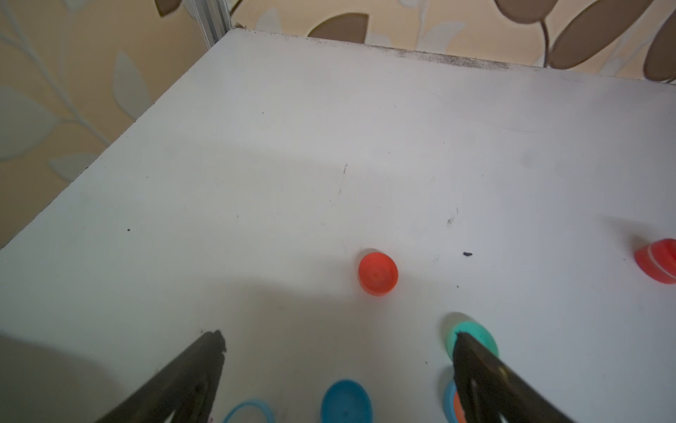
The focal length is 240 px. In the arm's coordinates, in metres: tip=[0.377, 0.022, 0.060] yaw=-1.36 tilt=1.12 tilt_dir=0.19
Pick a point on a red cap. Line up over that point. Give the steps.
Red cap: pixel (379, 274)
Spot straight below the gripper: (332, 360)
Error right in the picture ≈ 0.032 m
Error up in the picture ≈ 0.047 m
Picture right, in the arm's axes = (cos(yaw), sin(yaw)) = (cos(-1.36), sin(-1.36)) = (0.209, -0.978)
Picture up, in the arm's axes = (-sin(yaw), cos(yaw)) = (0.978, 0.209)
Move = error right · picture right + error up · picture up = 0.032 · (0.209, -0.978) + 0.047 · (0.978, 0.209) = (0.053, -0.021) m
New position = tip + move = (0.377, 0.022) + (0.053, -0.021) = (0.430, 0.001) m
Length of the move = √(0.053² + (-0.021)²) = 0.057 m
Lined up before the move (within 0.02 m)? 0.057 ≥ 0.02, so no
